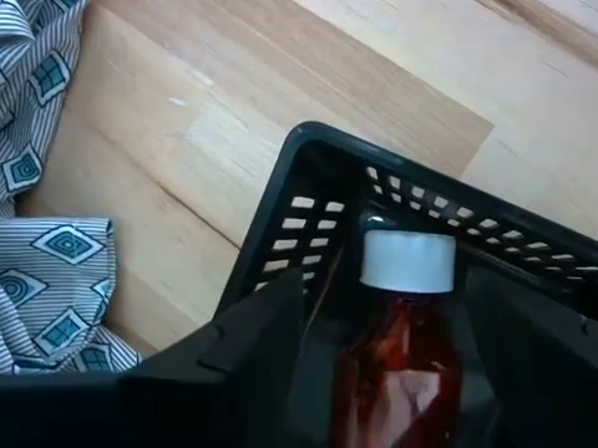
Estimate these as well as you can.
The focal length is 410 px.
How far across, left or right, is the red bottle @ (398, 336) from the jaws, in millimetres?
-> Right: 2 mm
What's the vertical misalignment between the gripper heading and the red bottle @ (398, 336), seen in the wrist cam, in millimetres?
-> Down: 17 mm
